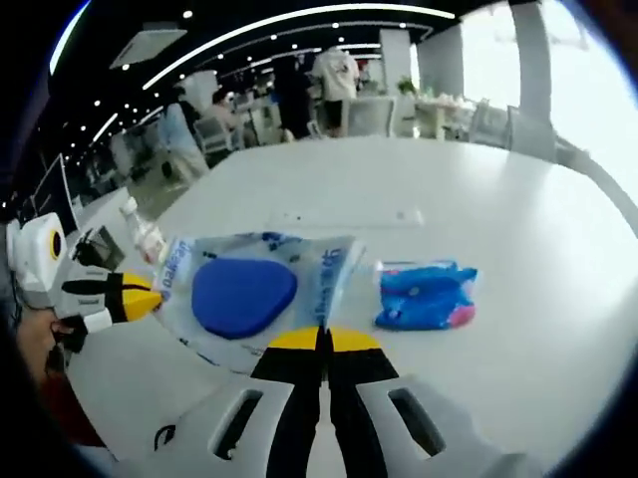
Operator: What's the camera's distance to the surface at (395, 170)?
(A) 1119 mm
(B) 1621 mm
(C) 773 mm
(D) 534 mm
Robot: D
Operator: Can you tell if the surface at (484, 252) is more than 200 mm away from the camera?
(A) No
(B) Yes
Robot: B
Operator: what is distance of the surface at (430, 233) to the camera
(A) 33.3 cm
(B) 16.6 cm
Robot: A
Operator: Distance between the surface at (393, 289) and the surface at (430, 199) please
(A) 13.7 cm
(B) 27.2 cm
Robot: B
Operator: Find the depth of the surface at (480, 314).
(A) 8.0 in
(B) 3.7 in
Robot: A
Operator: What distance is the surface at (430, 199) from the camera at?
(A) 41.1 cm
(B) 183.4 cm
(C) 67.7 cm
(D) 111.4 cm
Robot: A
